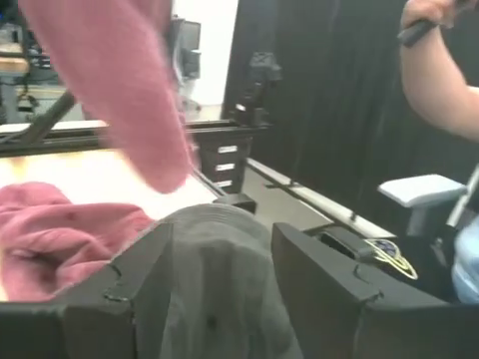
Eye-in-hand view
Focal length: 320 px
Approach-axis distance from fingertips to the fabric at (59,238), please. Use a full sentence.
Measured along the approach axis, the fingertips are short of the fabric at (59,238) by 128 millimetres.
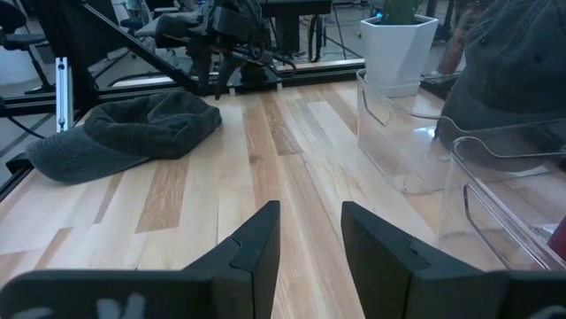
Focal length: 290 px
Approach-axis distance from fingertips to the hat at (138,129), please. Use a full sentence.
Measured along the approach axis, the fingertips are short of the hat at (138,129) by 296 millimetres.
